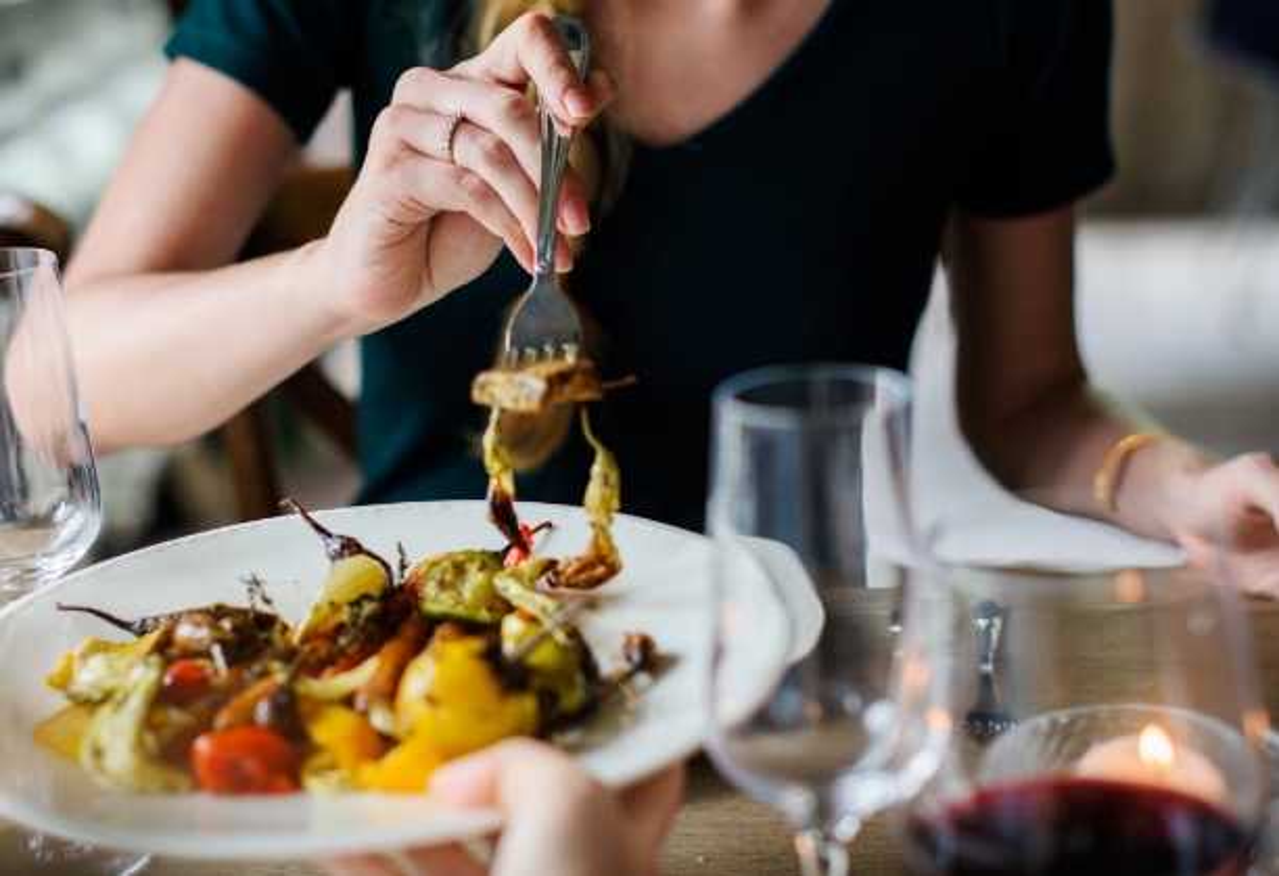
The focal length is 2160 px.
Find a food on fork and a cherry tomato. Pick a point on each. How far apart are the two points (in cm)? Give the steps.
Food on fork: pixel (538, 385), depth ≈ 89.1 cm
Cherry tomato: pixel (245, 762), depth ≈ 78.2 cm
Difference across the image ≈ 17.2 cm
Depth difference = 89.1 - 78.2 = 10.9 cm
Straight-line distance = √(difference across the image² + depth difference²) = √(17.2² + 10.9²) = 20.4 cm
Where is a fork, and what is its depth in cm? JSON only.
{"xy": [544, 295], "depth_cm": 94.6}
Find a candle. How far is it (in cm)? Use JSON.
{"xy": [1154, 764], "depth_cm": 72.8}
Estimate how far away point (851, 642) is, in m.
0.728
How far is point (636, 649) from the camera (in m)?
0.849
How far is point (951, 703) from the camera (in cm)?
72.4
